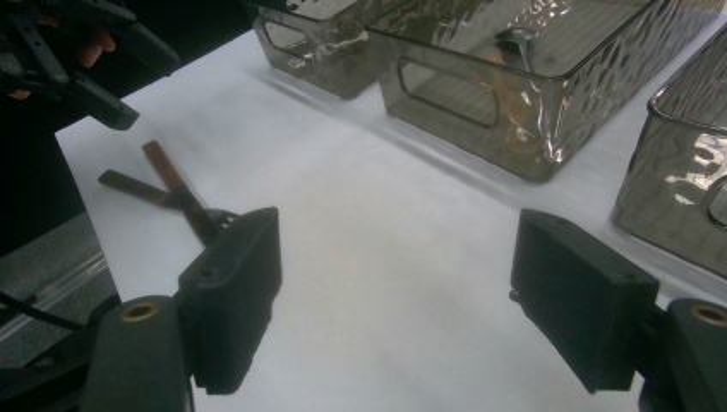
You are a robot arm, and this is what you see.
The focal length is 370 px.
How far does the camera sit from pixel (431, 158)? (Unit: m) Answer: That's 0.275m.
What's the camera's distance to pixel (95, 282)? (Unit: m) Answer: Pixel (95, 282) sits about 1.200m away.
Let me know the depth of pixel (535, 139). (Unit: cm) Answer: It's about 21.3cm away.
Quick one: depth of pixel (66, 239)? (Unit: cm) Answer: Close to 136.4cm.
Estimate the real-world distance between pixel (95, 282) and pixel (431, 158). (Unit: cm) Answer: roughly 133.4cm
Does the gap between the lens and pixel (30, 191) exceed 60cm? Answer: yes
